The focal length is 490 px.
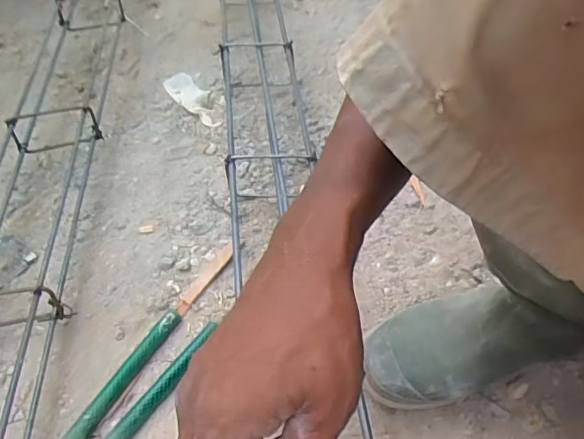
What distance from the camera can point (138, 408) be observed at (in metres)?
0.489

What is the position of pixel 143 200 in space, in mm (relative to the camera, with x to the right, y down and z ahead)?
(-210, -26, 696)

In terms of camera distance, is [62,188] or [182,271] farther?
[62,188]

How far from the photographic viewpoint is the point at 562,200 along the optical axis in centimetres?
22.8

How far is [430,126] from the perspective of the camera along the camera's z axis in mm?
206

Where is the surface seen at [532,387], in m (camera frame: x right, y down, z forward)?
(0.254, 0.177, 0.519)

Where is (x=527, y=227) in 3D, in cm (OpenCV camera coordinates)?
(11.8, 0.4, 24.7)

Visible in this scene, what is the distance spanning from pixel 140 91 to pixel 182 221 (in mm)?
330

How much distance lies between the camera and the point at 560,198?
0.228 meters

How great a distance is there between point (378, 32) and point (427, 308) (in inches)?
14.81

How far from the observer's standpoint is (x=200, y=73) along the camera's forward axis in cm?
91.3

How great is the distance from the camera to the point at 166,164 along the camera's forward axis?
2.476 ft

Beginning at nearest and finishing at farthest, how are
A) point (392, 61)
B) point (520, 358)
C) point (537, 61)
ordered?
point (537, 61) → point (392, 61) → point (520, 358)

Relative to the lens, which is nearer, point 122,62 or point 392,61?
point 392,61

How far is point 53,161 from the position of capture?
746 mm

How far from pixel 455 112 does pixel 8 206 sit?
670mm

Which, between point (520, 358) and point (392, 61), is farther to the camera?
point (520, 358)

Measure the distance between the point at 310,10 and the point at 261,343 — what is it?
88.6 centimetres

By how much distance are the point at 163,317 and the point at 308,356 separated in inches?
15.33

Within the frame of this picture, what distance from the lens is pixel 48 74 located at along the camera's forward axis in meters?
0.896

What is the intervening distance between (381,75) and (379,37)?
1.6 cm

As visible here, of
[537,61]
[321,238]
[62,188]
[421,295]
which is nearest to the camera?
[537,61]

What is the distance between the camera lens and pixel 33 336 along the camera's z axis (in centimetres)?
55.5
